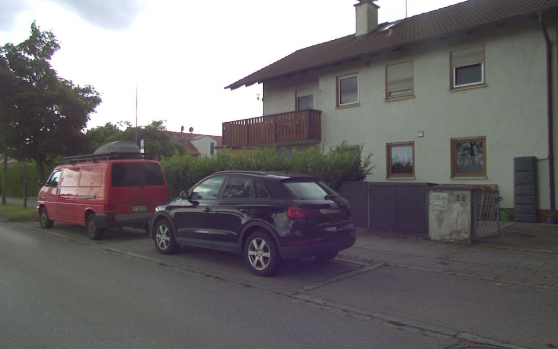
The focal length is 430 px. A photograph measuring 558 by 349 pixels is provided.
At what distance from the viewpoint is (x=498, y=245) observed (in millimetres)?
9328

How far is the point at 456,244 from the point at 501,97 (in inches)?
230

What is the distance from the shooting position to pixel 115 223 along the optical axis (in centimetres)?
972

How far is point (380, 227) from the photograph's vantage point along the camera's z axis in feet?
34.4

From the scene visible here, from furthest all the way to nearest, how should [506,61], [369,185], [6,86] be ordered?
[6,86]
[506,61]
[369,185]

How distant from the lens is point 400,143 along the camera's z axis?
15.1m

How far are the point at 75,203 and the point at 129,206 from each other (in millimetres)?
1720

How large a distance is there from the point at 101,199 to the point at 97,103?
8.33 m

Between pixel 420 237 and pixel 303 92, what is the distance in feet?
35.0

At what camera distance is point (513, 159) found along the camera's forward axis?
1267cm

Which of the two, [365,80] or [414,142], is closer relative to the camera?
[414,142]

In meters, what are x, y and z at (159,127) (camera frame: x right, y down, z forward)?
(-8.88, -3.39, 31.21)

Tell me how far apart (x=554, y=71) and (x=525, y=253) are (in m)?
6.22

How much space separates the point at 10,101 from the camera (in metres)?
14.5

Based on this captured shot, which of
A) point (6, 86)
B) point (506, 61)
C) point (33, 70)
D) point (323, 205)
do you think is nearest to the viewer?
point (323, 205)

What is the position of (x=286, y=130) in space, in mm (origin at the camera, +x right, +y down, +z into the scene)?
(316, -1822, 17930)

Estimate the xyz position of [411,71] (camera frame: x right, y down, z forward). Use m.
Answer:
(4.59, -3.46, 14.92)

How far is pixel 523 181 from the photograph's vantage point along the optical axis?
39.8ft

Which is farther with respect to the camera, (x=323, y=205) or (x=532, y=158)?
(x=532, y=158)

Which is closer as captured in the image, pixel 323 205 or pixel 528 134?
pixel 323 205

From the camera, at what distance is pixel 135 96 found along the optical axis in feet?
62.2

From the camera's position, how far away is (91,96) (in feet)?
53.7

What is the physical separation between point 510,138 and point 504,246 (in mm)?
4708
